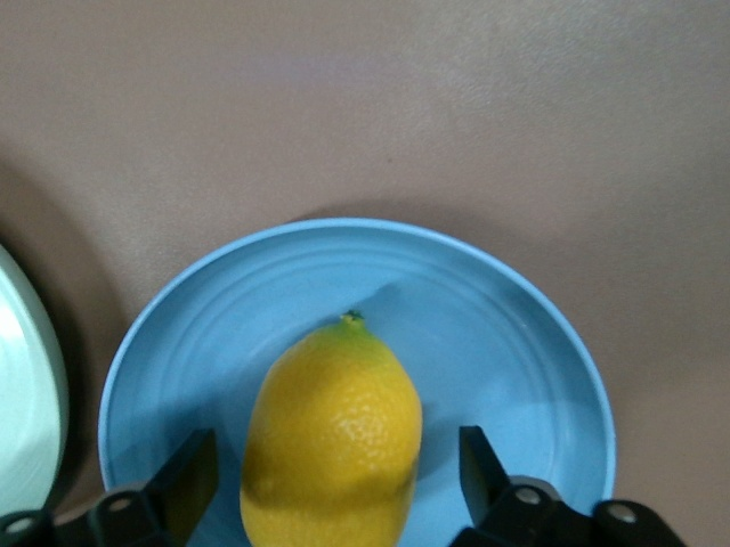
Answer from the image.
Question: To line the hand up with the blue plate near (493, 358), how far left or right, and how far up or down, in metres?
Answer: Right 0.058 m, then up 0.028 m

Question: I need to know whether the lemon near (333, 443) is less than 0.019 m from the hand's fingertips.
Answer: No

